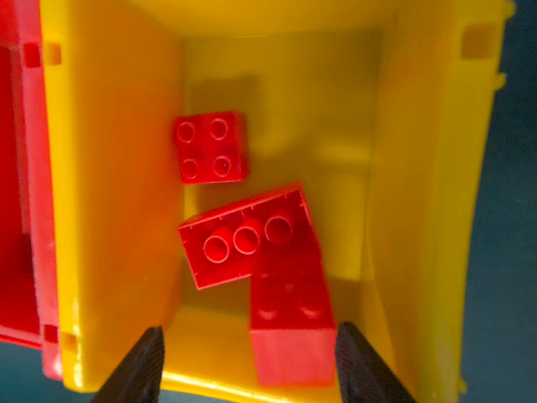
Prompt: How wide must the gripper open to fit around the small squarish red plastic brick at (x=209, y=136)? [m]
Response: 0.034 m

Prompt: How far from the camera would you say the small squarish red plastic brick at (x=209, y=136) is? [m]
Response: 0.134 m

